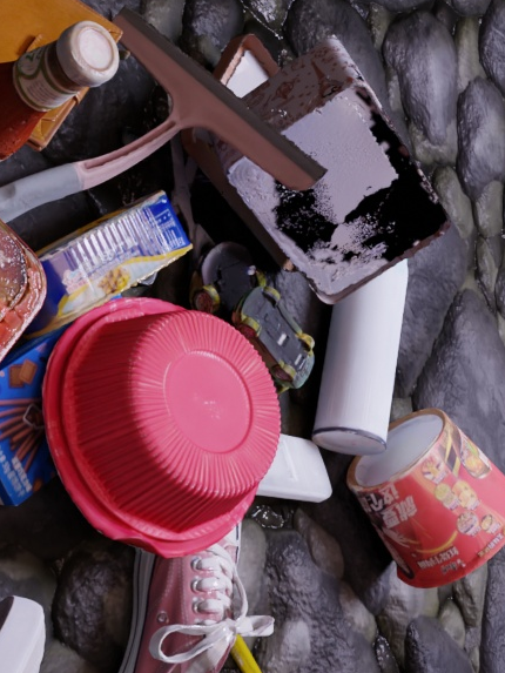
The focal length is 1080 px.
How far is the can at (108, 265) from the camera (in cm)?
76.9
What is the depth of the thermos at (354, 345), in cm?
98.5
